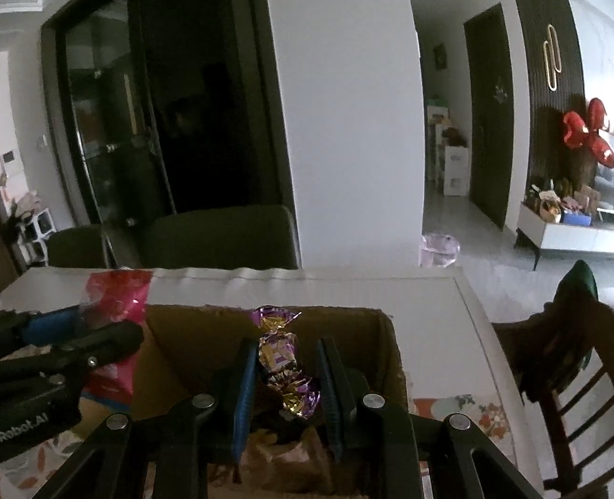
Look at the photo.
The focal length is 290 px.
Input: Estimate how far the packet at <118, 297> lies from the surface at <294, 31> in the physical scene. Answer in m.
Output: 1.228m or so.
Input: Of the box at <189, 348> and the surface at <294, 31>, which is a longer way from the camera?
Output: The surface at <294, 31> is deeper.
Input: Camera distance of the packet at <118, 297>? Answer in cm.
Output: Roughly 13.2cm.
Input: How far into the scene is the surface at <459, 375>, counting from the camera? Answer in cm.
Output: The camera is 30.9cm from the surface at <459, 375>.
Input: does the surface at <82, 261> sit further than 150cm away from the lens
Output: no
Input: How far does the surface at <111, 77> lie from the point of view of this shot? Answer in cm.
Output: Roughly 116.6cm from the viewpoint.
